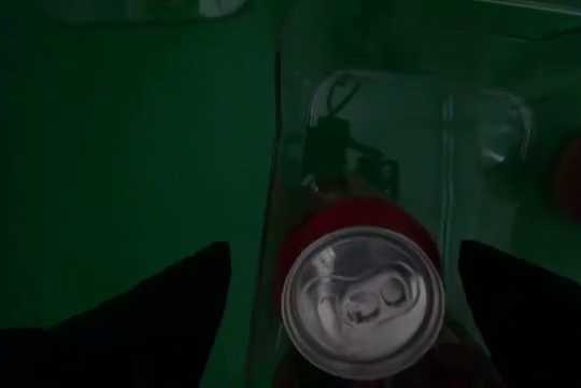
sideways and vertical correction to aim the gripper at the can in m?
right: 0.010 metres / down: 0.018 metres
From the camera, how far is the can?
A: 0.120 metres
B: 0.205 metres
A: 0.120 metres
